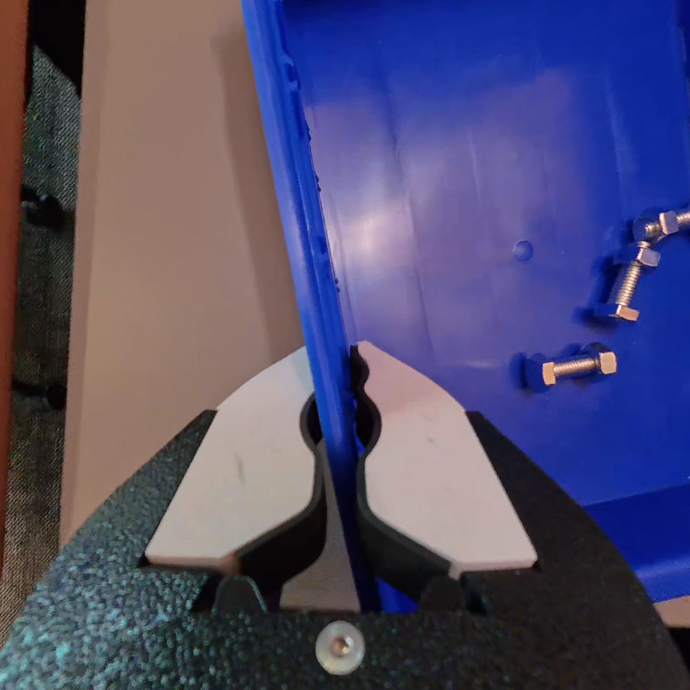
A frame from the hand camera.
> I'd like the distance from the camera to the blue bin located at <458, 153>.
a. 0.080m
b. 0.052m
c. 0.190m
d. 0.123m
c.
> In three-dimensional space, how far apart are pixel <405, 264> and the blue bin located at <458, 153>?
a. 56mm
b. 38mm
a.
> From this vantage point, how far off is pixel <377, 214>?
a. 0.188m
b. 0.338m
a.
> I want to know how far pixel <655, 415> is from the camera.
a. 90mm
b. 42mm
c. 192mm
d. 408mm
c.
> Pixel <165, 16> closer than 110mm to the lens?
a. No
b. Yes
a.
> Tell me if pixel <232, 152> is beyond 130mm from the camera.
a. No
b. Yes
b.
